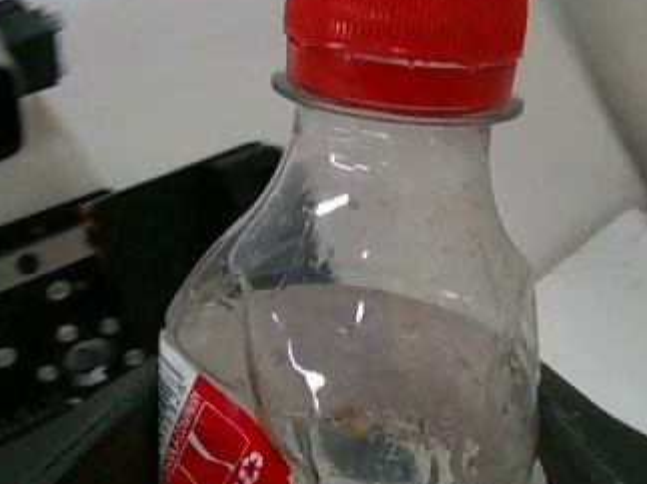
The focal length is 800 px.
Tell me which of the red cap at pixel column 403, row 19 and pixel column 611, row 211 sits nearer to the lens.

red cap at pixel column 403, row 19

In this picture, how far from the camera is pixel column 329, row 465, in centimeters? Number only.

9

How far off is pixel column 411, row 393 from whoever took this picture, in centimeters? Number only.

10

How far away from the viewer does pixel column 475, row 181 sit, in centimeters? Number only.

10

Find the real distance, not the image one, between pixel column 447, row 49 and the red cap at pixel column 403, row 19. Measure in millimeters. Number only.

6

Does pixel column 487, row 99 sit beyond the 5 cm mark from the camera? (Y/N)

Y

